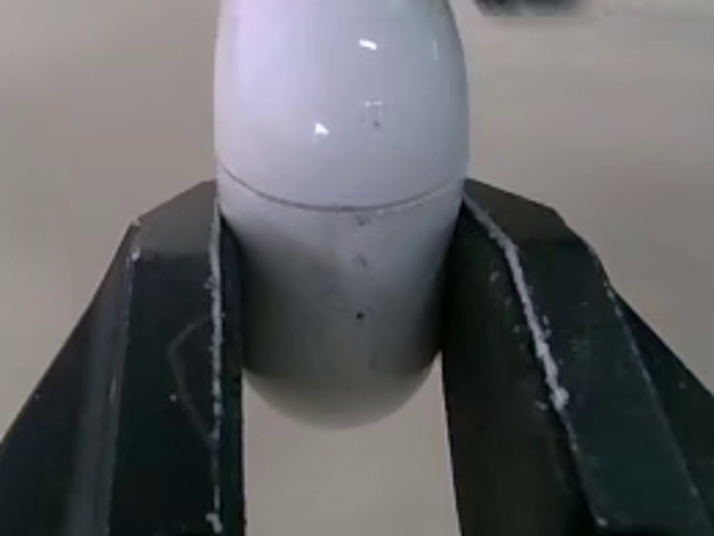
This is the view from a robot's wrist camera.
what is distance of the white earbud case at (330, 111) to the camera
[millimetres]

76 millimetres.

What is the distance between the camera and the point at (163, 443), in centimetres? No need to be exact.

6 centimetres.

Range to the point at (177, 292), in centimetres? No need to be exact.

7 centimetres.

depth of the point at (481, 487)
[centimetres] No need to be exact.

8 centimetres.

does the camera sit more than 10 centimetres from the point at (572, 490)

Nope.

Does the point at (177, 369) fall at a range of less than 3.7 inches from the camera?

Yep.

